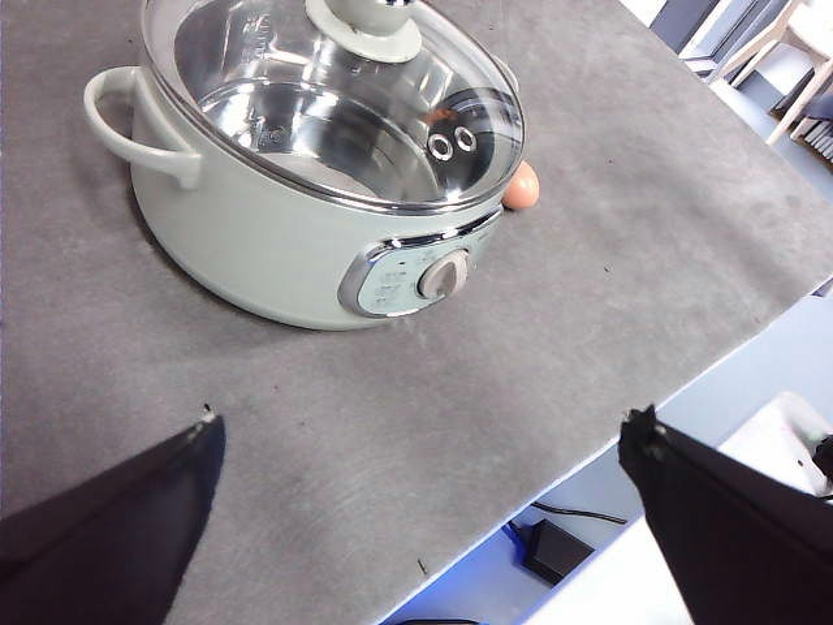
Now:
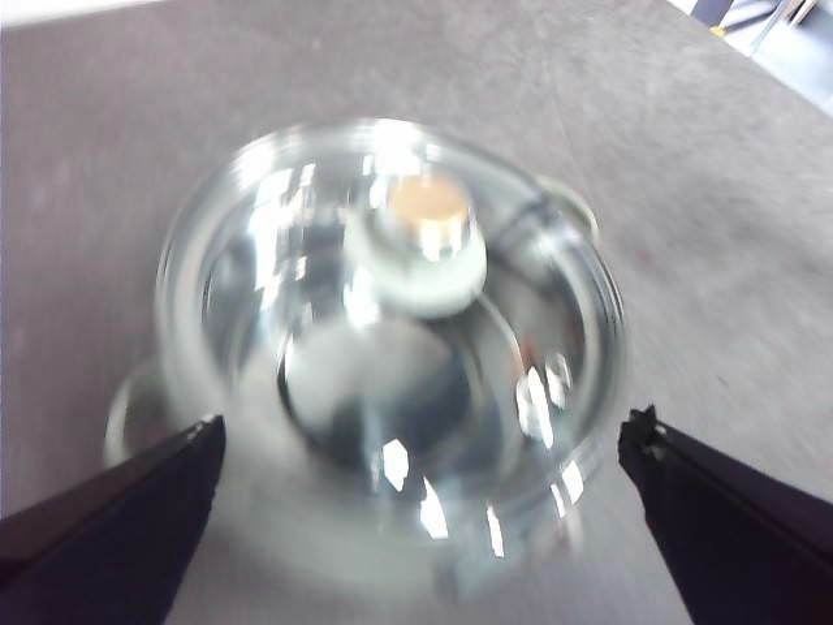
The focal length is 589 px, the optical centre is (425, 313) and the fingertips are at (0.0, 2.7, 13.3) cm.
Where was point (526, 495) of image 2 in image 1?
[424, 202]
